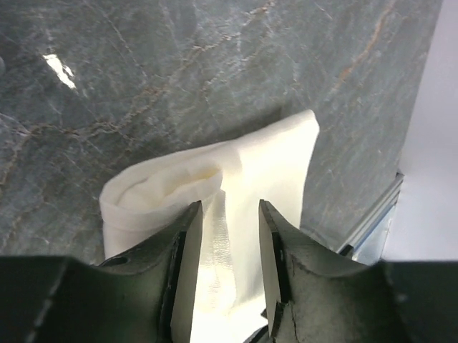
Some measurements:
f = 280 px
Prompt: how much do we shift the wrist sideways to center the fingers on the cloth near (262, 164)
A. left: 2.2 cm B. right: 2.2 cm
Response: B

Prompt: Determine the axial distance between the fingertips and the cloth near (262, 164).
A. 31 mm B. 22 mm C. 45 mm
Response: C

